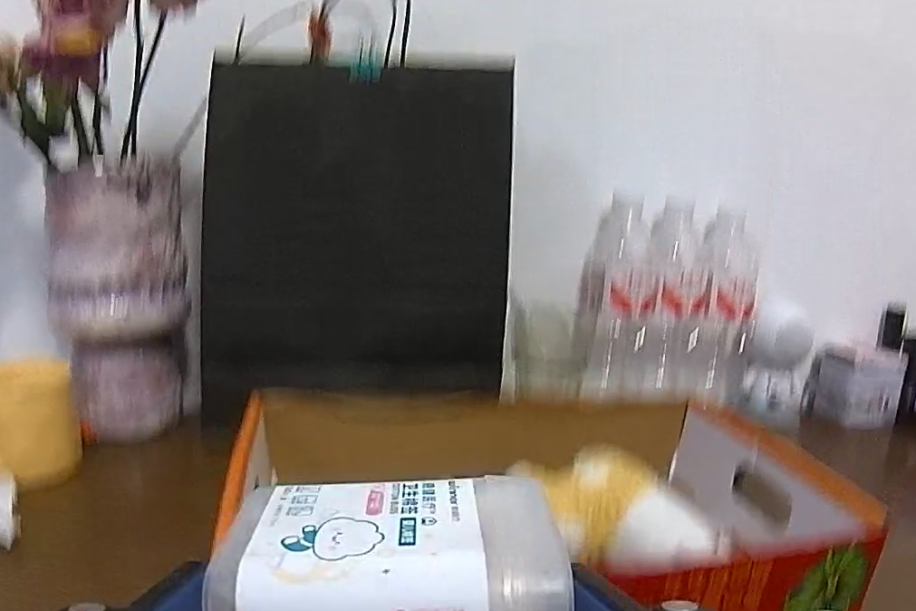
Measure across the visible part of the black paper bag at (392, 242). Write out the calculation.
True size: about 25.4 cm
Edges: (202, 242), (508, 243)
Apparent size = sqrt((508 - 202)^2 + (243 - 242)^2) = 306 px
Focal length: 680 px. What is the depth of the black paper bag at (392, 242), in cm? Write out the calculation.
Depth = focal length * true size / apparent size = 680 * 25.4 / 306 = 56.4 cm
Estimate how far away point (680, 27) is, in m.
0.608
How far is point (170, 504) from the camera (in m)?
0.463
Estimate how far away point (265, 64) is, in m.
0.504
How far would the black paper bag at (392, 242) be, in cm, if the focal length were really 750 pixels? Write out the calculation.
Depth = focal length * true size / apparent size = 750 * 25.4 / 306 = 62.3 cm
